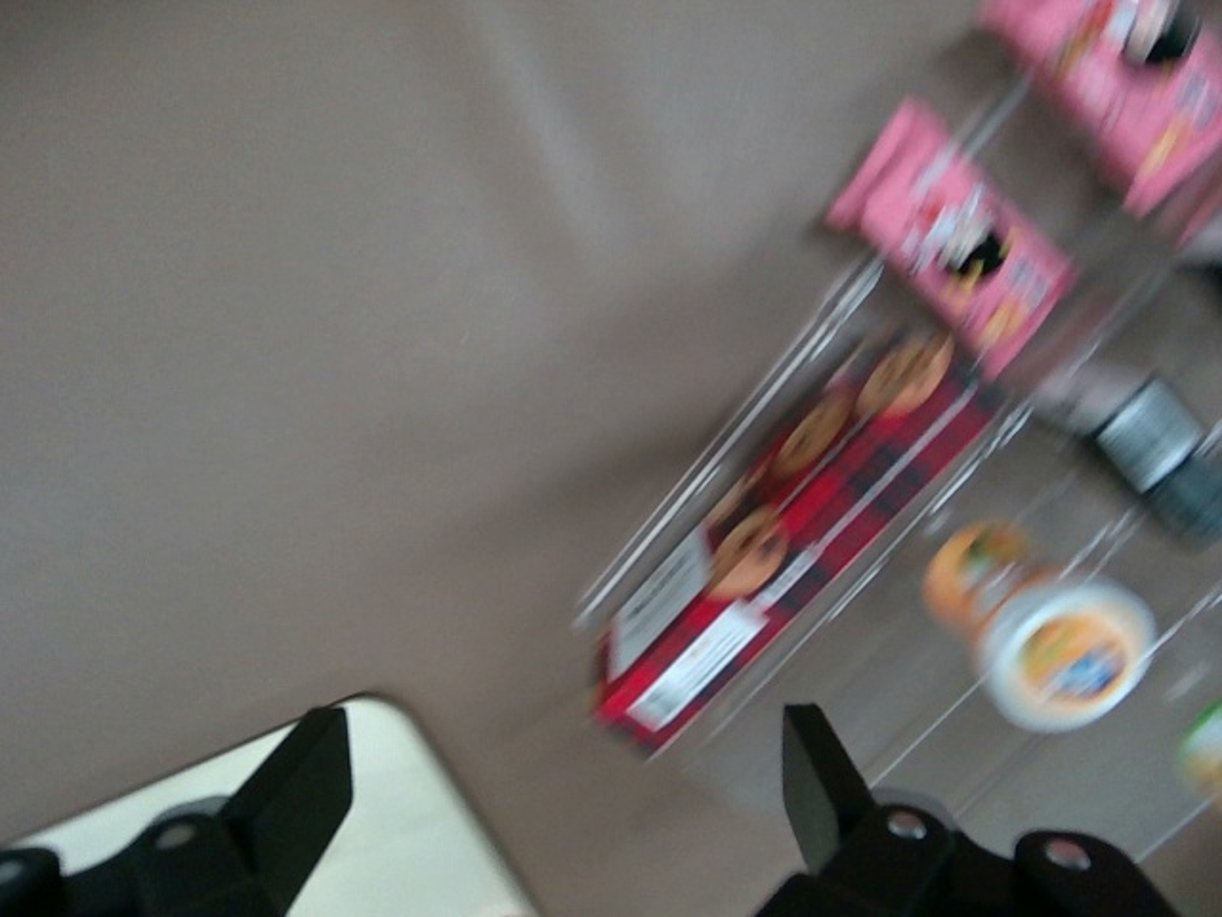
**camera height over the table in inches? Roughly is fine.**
It's 17in up.

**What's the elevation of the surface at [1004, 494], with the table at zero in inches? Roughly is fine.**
It's 1in up.

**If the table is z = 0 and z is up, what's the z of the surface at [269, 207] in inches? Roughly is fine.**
Its height is 0in.

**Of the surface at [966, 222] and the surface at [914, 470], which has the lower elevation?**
It's the surface at [966, 222].

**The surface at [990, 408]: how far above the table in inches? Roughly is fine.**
Its height is 4in.

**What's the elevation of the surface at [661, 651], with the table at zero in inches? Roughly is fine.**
Its height is 4in.

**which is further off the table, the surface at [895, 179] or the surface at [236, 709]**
It's the surface at [895, 179].

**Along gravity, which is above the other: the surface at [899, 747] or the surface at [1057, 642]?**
It's the surface at [1057, 642].

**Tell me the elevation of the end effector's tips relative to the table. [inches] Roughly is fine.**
The tips are 12in up.

